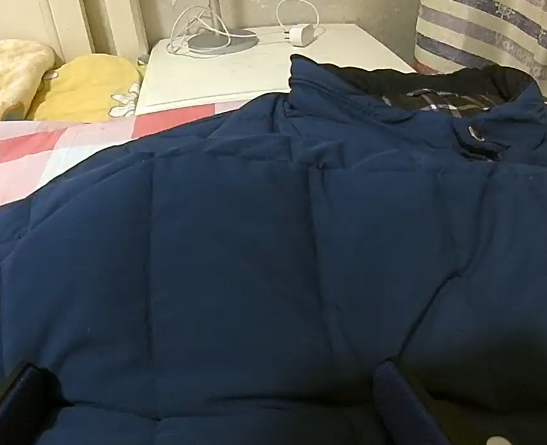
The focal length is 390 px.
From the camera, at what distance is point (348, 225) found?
12.5cm

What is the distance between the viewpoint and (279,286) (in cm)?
11.1

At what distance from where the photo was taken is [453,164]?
5.68 inches

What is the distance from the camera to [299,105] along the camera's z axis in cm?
22.7

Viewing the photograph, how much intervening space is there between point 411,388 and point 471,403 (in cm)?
2.9

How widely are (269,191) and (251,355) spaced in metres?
0.052

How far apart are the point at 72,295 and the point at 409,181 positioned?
0.381ft

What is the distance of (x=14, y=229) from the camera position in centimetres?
12.7

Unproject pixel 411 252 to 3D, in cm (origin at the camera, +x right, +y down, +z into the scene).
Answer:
(4.4, 0.9, 12.1)

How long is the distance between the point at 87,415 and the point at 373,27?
3.494 ft

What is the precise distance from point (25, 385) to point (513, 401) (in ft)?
0.460

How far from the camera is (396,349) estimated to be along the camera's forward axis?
0.107 metres

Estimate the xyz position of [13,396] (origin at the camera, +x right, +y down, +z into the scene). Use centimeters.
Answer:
(-6.4, 4.3, 7.6)

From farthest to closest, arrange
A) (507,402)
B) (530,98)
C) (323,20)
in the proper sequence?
1. (323,20)
2. (530,98)
3. (507,402)

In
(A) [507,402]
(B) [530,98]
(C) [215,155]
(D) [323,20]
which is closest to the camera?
(A) [507,402]

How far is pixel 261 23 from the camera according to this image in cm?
88.5

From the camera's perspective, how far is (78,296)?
0.101 metres

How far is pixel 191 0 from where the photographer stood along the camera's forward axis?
817 millimetres

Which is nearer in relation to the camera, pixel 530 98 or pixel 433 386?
pixel 433 386

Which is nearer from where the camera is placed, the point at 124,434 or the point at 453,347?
the point at 124,434

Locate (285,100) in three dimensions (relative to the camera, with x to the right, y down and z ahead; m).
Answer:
(0.009, -0.074, 0.234)

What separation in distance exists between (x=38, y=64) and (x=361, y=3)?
0.779m

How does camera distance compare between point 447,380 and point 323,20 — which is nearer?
point 447,380
